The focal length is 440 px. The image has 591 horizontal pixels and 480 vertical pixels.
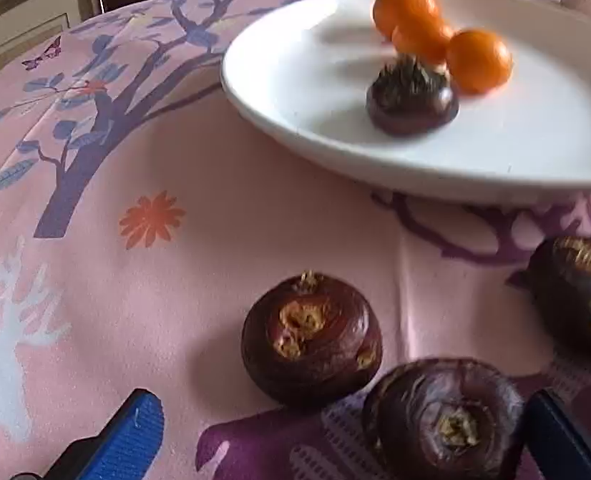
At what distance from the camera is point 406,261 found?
15.5 cm

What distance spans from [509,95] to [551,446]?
0.20 meters

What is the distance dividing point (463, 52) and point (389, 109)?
0.204 ft

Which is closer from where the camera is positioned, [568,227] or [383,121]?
[568,227]

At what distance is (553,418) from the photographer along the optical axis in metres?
0.08

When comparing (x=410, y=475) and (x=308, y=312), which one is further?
(x=308, y=312)

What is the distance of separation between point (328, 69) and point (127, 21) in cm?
31.0

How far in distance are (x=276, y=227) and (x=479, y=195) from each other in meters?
0.08

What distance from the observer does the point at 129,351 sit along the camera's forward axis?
0.15 m

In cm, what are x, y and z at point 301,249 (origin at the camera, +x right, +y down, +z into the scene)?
(0.2, 0.3, 16.7)

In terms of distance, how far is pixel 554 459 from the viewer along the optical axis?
0.08 m

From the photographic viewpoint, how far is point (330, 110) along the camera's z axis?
0.22 meters

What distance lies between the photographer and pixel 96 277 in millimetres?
174

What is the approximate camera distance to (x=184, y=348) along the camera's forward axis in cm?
14.4

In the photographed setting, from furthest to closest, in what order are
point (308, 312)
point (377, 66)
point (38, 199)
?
point (377, 66) → point (38, 199) → point (308, 312)

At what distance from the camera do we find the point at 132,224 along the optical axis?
0.631 ft

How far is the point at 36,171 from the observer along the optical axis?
9.63 inches

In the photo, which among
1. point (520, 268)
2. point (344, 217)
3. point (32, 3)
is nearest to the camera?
point (520, 268)

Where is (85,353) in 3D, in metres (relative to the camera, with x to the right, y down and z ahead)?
(-0.080, 0.041, 0.149)

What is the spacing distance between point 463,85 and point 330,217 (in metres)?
0.11

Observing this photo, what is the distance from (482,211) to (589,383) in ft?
0.27

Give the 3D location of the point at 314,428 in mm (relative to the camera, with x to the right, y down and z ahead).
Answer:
(5, 55, 120)

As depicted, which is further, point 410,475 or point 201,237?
point 201,237
